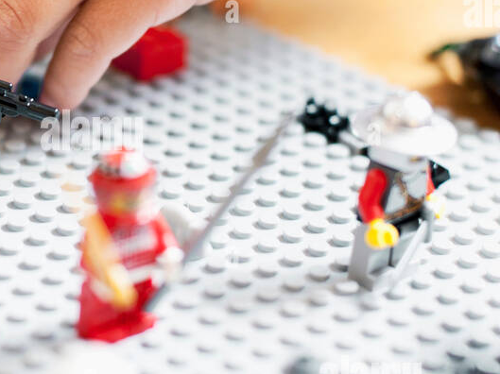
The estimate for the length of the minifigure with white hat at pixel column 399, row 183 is 4.2 centimetres.
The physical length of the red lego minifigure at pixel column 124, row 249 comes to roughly 3.9 centimetres.
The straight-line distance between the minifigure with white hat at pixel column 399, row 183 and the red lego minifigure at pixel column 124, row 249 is 6.4 centimetres.
